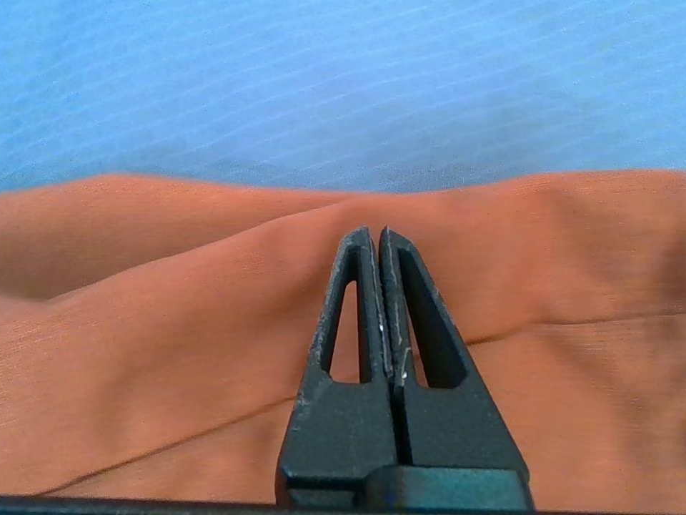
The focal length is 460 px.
Input: From where this photo was taken, how far away is the spot at pixel [219, 202]?
Output: 15.7 cm
Input: Is the spot at pixel [627, 385] at less than 20 cm from the camera? Reply YES or NO.
Output: YES
Input: The spot at pixel [219, 202] to the spot at pixel [462, 139], how far?
Output: 9.9 cm
Input: Is the spot at pixel [462, 139] located more distant from the camera compared to the spot at pixel [612, 420]? Reply YES or NO.
Output: YES
Input: Say the depth of the spot at pixel [368, 79].
Output: 19.2 cm
Input: Along the viewing direction, how far away is the spot at pixel [58, 303]?
Output: 13.8 cm
